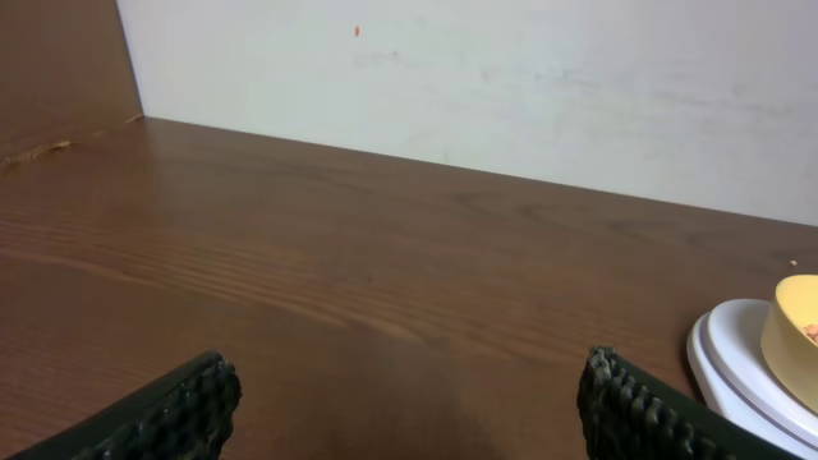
Prompt: Does reaching the pale-yellow round bowl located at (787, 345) mean moving the hand left or right? Tell me briefly.
Response: Right, that's it.

Prompt: gap between jaw tips and the white digital scale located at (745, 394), in cm? Tell me briefly.
Response: Close to 29.1 centimeters.

Prompt: What is the forward (approach-axis) distance from the jaw tips to the pale-yellow round bowl, in cm? Tell me briefly.
Response: About 13.0 centimeters, forward only.

